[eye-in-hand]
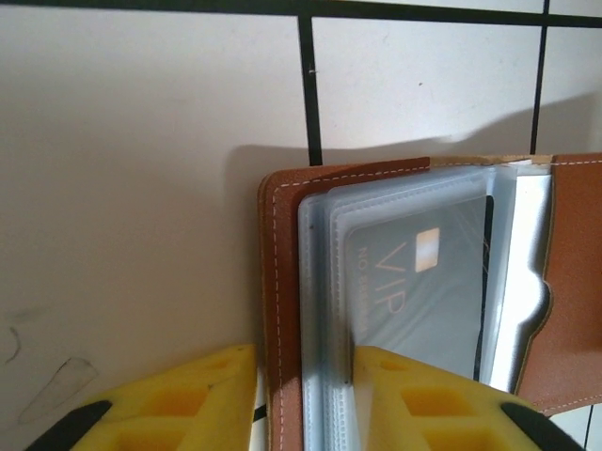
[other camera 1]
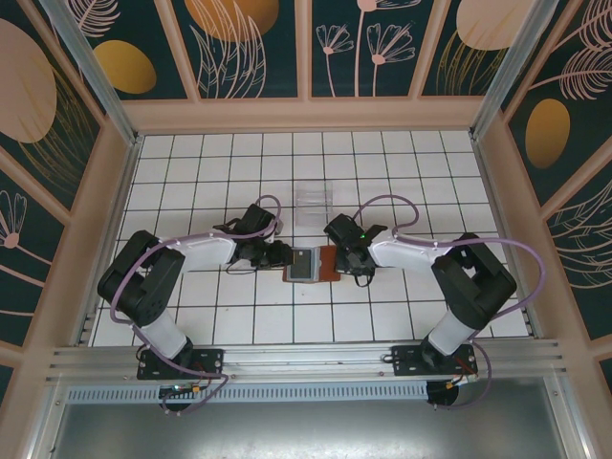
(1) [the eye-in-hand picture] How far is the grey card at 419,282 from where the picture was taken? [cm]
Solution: 10.3
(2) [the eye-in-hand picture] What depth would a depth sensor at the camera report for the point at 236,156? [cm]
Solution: 8.3
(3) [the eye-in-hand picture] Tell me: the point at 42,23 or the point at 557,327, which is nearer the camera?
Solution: point at 42,23
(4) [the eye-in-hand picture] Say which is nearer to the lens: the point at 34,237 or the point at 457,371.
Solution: point at 34,237
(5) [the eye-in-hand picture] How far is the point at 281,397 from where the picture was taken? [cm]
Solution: 9.4
